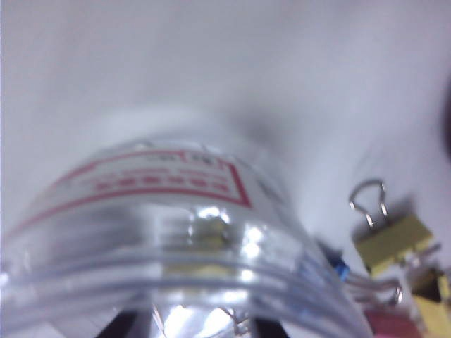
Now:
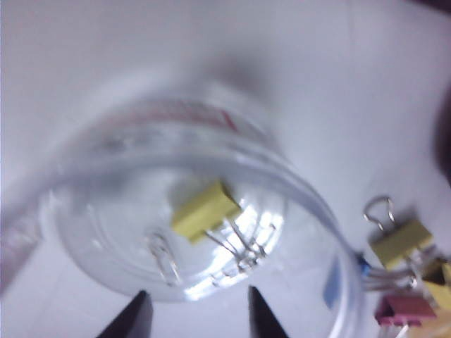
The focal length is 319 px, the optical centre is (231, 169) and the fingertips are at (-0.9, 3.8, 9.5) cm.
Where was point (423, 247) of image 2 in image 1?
[420, 249]
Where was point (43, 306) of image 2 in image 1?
out of view
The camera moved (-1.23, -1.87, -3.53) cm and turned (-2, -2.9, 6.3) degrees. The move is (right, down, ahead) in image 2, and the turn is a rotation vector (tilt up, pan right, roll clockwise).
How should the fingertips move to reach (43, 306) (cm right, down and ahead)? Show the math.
Same point in image 1: out of view, so can't triangulate
Depth by eye ≈ 14.3 cm
Right of the camera = (x − centre x) × depth ÷ focal length = (43 − 231) × 14.3 ÷ 319 = -8.4 cm
Down from the camera = (y − centre y) × depth ÷ focal length = (306 − 169) × 14.3 ÷ 319 = 6.1 cm
Offset = (right, down, depth) − fingertips = (-8.4, 6.1, 14.3) − (-0.9, 3.8, 9.5) = (-7.5, 2.3, 4.8) cm
If I closed now, would that point be between the fingertips? no
